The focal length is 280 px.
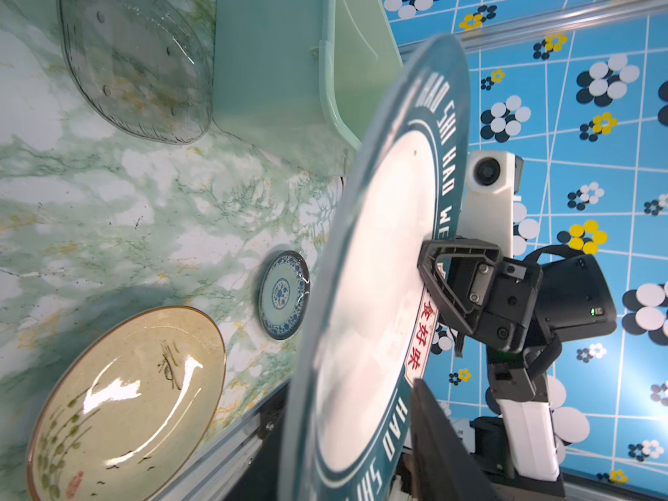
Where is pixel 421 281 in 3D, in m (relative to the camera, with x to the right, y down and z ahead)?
(0.055, 0.018, 0.173)

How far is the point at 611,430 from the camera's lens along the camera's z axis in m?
0.603

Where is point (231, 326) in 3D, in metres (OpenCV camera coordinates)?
(-0.153, 0.107, 0.446)

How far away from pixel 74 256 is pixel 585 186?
90.0 cm

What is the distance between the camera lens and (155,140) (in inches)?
12.97

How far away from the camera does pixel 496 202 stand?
209 mm

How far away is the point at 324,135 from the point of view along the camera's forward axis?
36.1cm

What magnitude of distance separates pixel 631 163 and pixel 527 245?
10.54 inches

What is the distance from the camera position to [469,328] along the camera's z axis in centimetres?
19.4

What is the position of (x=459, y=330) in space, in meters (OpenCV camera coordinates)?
(0.090, 0.053, 0.197)

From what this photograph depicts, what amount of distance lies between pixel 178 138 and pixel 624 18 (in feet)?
3.074

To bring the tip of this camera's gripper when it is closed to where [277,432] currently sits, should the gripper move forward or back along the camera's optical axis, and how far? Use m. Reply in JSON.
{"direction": "back", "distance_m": 0.023}

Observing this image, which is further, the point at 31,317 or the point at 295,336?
the point at 295,336

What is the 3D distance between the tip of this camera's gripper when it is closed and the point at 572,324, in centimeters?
23.9

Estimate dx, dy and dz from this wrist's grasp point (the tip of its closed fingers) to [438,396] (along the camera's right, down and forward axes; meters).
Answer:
(0.291, 0.342, 0.698)

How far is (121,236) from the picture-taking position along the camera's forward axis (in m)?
0.305

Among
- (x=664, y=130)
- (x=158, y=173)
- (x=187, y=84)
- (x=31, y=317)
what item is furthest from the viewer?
(x=664, y=130)

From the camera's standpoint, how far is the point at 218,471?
433 mm

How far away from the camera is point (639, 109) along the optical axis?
1.821 feet

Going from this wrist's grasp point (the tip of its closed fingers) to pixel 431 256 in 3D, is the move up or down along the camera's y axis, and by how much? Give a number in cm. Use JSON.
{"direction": "up", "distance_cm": 4.3}

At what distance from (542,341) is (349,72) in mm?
570

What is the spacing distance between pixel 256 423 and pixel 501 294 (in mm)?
464

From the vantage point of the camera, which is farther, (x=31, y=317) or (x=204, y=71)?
(x=204, y=71)

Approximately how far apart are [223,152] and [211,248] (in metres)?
0.132

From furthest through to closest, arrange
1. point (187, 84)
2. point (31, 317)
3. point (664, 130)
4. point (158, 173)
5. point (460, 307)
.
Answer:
1. point (664, 130)
2. point (187, 84)
3. point (158, 173)
4. point (31, 317)
5. point (460, 307)

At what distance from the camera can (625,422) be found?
1.942 ft

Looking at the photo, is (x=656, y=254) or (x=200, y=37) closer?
(x=200, y=37)
